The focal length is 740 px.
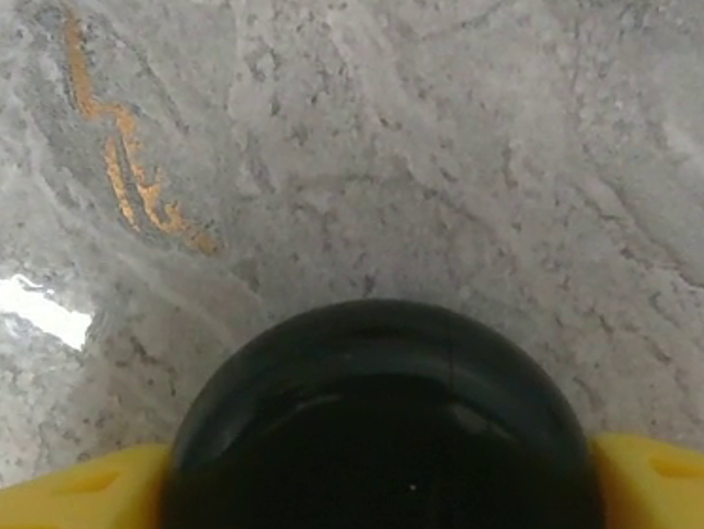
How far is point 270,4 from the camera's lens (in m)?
0.085

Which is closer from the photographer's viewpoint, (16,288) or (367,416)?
(367,416)

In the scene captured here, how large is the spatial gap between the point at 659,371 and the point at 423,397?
0.037 m

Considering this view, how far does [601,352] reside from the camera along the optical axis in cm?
9.3

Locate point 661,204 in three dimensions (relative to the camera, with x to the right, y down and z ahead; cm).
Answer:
(3.8, -0.7, 8.8)

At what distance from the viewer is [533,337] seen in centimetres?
9.3

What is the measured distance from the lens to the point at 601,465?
0.298ft

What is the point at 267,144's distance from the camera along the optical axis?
89 mm

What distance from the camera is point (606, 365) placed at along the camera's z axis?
3.68 inches

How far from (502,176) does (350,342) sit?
0.029 meters

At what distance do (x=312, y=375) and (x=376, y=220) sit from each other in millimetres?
23

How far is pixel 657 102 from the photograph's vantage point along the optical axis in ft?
0.281

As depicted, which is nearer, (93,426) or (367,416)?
(367,416)

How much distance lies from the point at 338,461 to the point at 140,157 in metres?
0.043

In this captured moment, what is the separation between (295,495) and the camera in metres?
0.075

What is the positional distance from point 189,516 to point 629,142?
0.213 feet

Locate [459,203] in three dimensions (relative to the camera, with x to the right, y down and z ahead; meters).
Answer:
(0.013, -0.008, 0.089)

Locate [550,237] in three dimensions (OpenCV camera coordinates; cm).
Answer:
(2.4, -0.3, 9.0)

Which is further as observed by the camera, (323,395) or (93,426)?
(93,426)

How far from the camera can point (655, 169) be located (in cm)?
8.7
